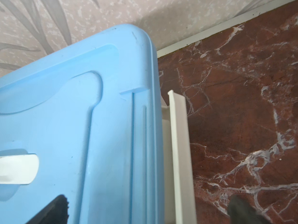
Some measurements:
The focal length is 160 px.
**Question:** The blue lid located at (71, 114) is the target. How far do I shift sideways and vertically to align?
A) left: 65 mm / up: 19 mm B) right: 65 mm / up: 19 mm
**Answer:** A

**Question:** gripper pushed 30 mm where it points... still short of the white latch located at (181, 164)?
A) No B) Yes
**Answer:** A

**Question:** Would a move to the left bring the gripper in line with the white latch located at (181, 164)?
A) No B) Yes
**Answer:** A

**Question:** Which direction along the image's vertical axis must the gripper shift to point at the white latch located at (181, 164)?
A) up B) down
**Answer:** A

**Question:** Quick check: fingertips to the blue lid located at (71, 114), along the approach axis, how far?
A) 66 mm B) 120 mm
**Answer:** A

